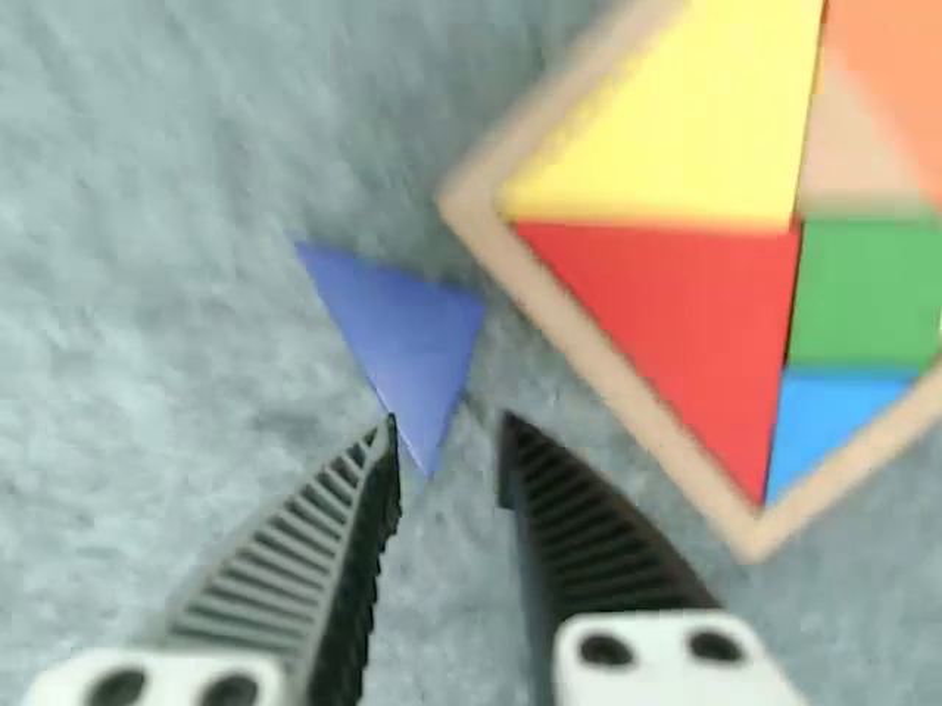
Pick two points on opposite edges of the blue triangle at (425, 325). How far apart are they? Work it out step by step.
Physical span ≈ 3.4 cm
Edges: (359, 363), (478, 296)
Span in pixels = sqrt((478 - 359)^2 + (363 - 296)^2) = 137 px
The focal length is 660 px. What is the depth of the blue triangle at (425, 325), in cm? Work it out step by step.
Depth = focal length * physical span / span in pixels = 660 * 3.4 / 137 = 16.4 cm
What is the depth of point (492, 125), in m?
0.158
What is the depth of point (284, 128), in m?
0.158
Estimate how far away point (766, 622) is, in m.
0.186
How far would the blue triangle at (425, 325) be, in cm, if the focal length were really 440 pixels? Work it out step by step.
Depth = focal length * physical span / span in pixels = 440 * 3.4 / 137 = 10.9 cm
